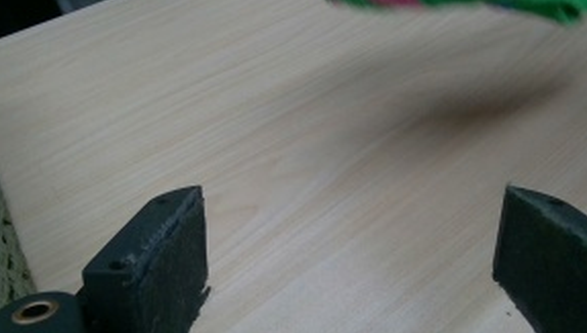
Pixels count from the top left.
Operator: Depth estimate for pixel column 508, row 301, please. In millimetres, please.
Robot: That's 172 millimetres.
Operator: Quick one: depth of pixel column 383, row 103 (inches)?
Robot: Maybe 11.0 inches.
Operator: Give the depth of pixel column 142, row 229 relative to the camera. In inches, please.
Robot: Its depth is about 3.2 inches.
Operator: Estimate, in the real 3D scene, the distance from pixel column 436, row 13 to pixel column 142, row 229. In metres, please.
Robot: Just about 0.340 metres.
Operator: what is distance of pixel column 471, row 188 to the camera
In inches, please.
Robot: Maybe 8.6 inches.
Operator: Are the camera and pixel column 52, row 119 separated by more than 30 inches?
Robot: No.
